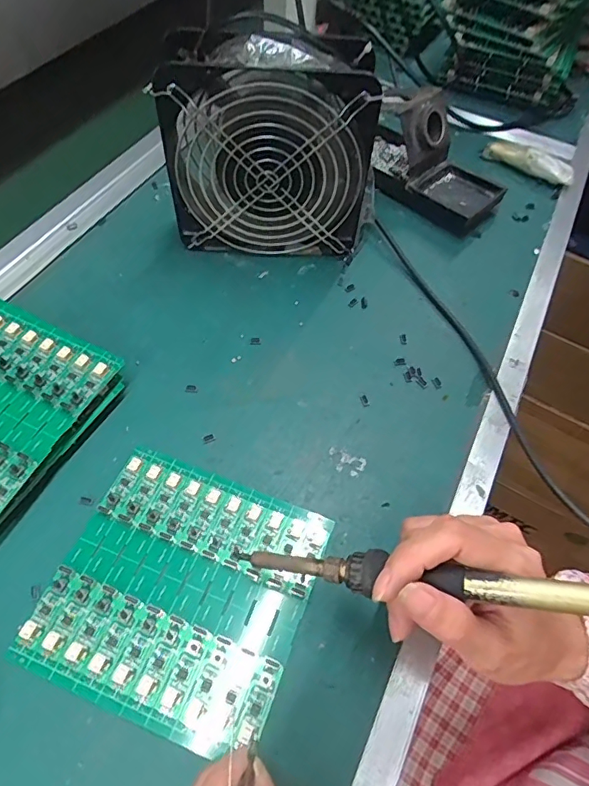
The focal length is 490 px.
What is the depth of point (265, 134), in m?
0.348
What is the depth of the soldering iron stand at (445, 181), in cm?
45.4
